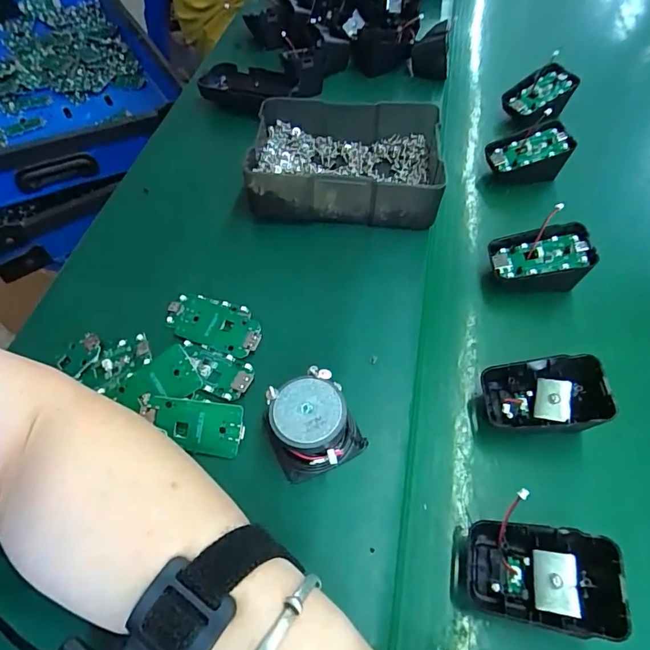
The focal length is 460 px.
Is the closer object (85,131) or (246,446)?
(246,446)

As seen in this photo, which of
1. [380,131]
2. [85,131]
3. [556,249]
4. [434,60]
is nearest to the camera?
[556,249]

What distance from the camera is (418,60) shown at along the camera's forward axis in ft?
1.72

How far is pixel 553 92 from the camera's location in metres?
0.46

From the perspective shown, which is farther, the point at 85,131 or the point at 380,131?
the point at 85,131

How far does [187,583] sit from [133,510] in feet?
0.13

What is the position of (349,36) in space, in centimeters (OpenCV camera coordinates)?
(2.9, -34.1, 53.7)

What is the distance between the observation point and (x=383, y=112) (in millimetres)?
418

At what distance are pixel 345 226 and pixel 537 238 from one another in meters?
0.15

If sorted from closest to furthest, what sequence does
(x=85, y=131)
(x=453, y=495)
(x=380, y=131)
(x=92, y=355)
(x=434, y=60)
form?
(x=453, y=495), (x=92, y=355), (x=380, y=131), (x=434, y=60), (x=85, y=131)

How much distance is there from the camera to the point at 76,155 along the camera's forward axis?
64.7 centimetres

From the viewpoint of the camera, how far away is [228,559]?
194 mm

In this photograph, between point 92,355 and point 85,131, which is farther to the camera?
point 85,131

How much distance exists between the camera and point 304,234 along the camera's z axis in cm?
39.5

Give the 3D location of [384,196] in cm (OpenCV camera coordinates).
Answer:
(4.6, -10.1, 35.7)

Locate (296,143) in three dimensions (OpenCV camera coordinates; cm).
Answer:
(-2.7, -17.3, 43.3)

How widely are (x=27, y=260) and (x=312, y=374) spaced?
0.60m

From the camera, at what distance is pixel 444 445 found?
28.9 cm

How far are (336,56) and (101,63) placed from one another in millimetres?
571

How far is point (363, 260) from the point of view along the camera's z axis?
1.260ft

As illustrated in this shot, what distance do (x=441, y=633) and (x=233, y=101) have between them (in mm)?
505

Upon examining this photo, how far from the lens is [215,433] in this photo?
282 millimetres

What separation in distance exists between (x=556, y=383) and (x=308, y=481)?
0.17 metres
